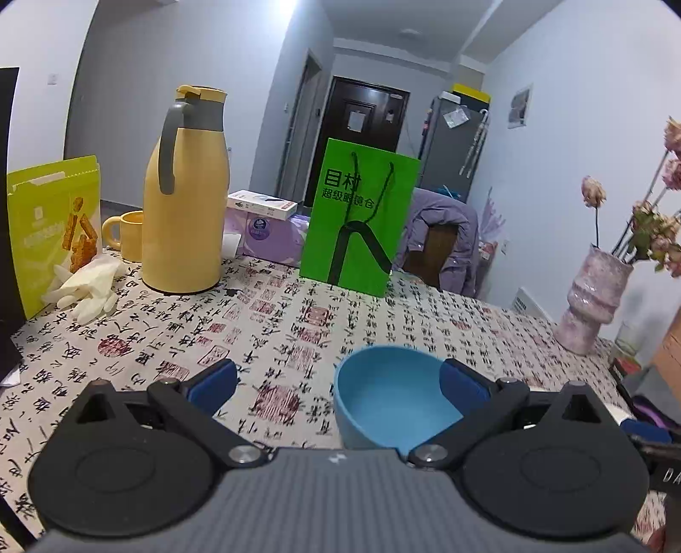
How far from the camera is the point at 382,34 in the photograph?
10.848 feet

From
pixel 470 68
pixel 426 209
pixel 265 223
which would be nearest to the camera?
pixel 265 223

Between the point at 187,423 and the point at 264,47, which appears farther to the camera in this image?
the point at 264,47

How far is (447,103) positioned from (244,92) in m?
1.96

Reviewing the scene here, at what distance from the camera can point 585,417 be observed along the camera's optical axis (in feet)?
0.23

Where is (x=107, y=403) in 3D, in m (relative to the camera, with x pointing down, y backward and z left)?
(0.035, -0.069, 0.067)

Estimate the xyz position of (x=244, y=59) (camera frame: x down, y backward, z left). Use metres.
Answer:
(-2.052, -2.297, 0.863)

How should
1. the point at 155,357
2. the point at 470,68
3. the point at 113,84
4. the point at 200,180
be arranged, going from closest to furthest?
the point at 155,357 → the point at 200,180 → the point at 113,84 → the point at 470,68

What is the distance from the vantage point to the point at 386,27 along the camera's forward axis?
3.08m

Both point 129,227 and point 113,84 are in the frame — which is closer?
point 129,227

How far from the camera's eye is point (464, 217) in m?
1.23

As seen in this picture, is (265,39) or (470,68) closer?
(265,39)

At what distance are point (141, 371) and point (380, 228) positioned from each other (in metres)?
0.46

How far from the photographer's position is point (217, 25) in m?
2.16

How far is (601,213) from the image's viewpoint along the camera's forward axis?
97.5 centimetres

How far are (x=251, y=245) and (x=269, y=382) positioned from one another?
0.38 metres

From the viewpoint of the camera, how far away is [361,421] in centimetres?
30.8

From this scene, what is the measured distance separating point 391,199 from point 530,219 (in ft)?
4.93

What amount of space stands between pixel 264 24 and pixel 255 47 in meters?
0.27

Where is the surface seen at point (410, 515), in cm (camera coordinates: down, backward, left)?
(3.9, -4.2, -1.2)

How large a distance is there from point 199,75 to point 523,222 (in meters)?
3.04

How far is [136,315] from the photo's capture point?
1.248ft

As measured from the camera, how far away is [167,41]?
2220mm
